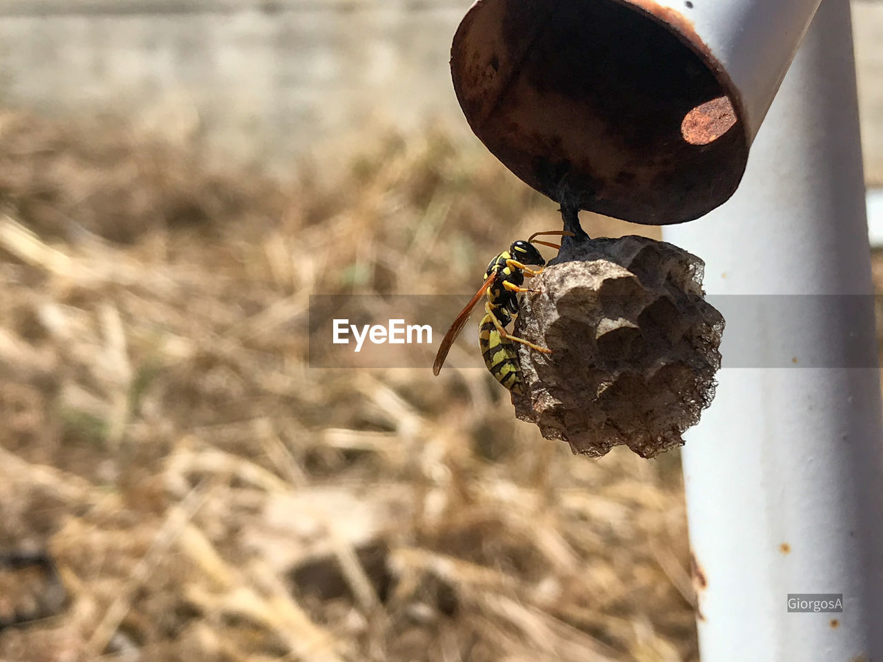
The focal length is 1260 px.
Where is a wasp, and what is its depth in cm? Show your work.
Location: (501, 309)
Opposite edges: (485, 365), (535, 232)
Span in the image = √((535 − 485)² + (365 − 232)²) = 142 px
Actual span ≈ 1.3 cm
Distance = focal length × actual span / span in the image = 1260 × 1.3 / 142 = 11.5 cm
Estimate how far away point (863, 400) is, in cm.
9.9
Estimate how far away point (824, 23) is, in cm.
9.8
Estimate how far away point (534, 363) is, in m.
0.095
